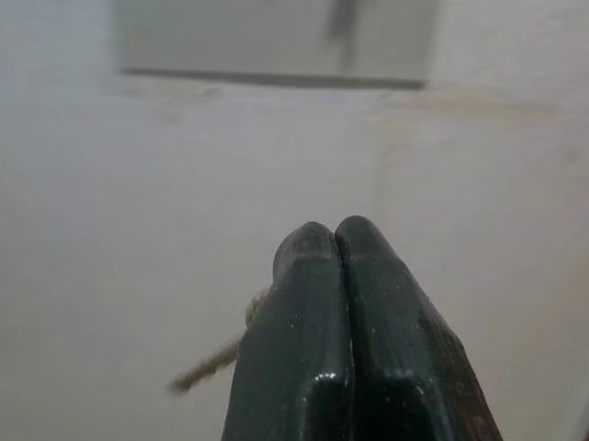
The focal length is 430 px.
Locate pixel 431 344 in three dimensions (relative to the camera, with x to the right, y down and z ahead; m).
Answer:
(0.020, 0.018, 0.061)

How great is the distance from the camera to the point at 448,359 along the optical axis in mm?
61

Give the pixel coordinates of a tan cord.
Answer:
(218, 360)

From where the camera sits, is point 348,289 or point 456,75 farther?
point 456,75

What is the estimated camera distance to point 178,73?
0.41 metres

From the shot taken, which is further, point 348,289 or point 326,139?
point 326,139

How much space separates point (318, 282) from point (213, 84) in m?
0.38

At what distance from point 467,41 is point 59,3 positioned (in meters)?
0.38

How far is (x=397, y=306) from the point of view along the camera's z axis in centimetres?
6.5

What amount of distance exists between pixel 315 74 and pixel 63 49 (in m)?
0.24

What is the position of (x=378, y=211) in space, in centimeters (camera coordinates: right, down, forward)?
(9.0, -1.0, 46.0)

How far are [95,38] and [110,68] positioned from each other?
2.9 centimetres

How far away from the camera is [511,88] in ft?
1.32

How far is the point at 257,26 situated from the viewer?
0.39 metres

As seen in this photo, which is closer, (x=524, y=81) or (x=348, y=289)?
(x=348, y=289)

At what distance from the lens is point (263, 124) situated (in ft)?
1.40

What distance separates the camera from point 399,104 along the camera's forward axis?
0.41 m

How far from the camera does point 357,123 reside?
0.42 metres
